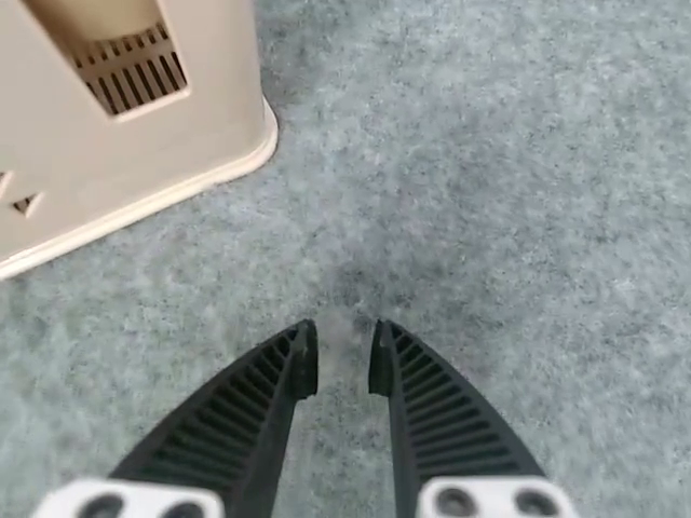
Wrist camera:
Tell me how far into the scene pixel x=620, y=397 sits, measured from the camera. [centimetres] The depth is 17.4cm.
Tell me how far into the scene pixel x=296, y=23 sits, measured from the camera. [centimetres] The depth is 20.8cm.
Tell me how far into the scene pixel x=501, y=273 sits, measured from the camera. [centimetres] The depth is 18.3cm.
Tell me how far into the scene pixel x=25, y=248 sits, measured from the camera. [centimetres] The depth is 16.3cm.
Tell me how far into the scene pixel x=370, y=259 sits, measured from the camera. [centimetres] The depth is 18.1cm.
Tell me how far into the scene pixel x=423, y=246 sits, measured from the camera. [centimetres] The depth is 18.4cm.
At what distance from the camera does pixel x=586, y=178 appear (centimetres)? Maybe 19.7cm.
